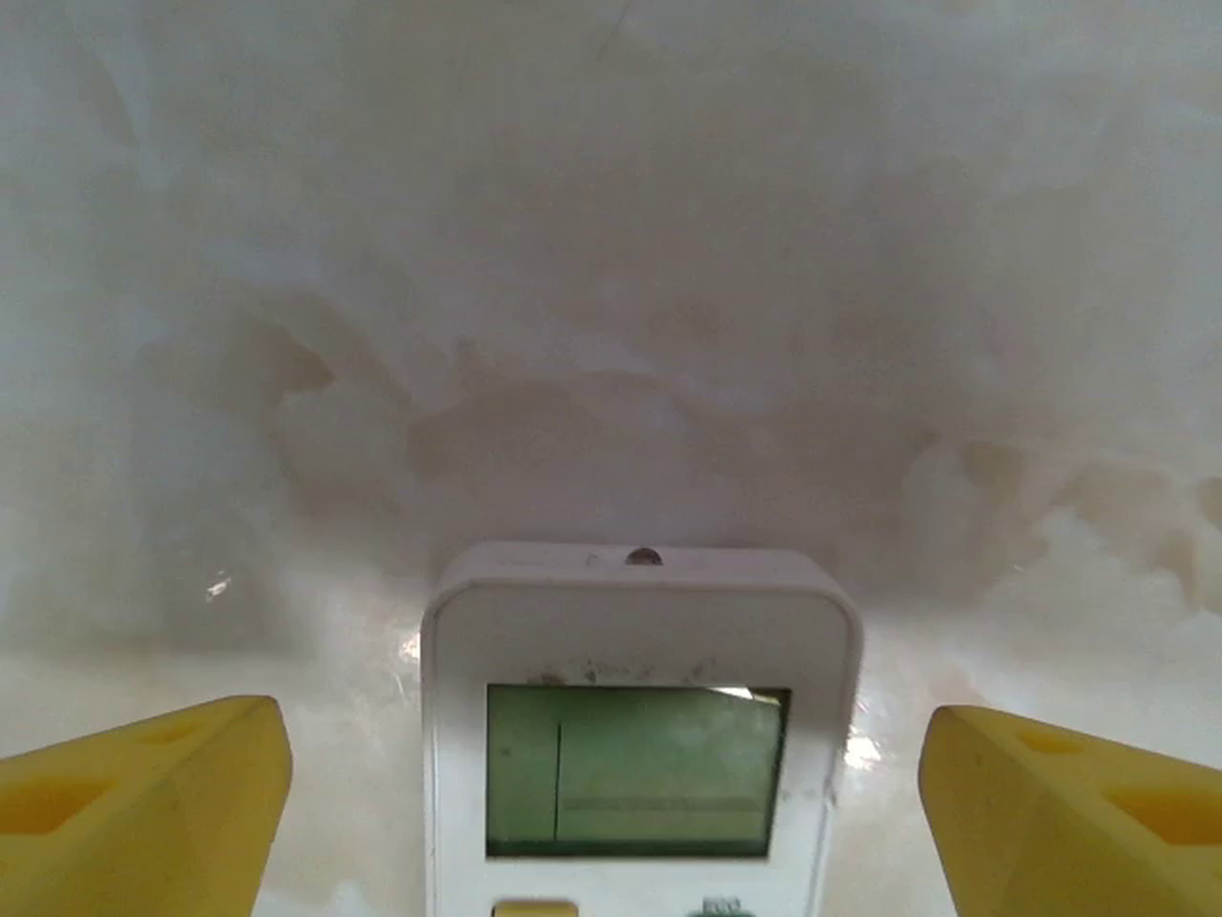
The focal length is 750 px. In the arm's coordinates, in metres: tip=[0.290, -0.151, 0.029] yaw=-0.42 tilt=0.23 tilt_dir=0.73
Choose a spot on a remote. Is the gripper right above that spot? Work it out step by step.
Remote: pixel (640, 631)
Going straight down, the gripper lands at: (604, 734)
Offset right in the image ≈ 0.004 m
Offset up in the image ≈ 0.014 m
Image right, in the arm's axes = (cos(yaw), sin(yaw)) = (cos(-0.42), sin(-0.42)) = (0.913, -0.408)
Image up, in the arm's axes = (-sin(yaw), cos(yaw)) = (0.408, 0.913)
Move = offset right · image right + offset up · image up = 0.004 · (0.913, -0.408) + 0.014 · (0.408, 0.913) = (0.009, 0.011) m
New position = tip + move = (0.290, -0.151) + (0.009, 0.011) = (0.299, -0.140) m
Distance to move = √(0.009² + 0.011²) = 0.014 m
Lined up (within 0.02 m)? 0.014 < 0.02, so yes
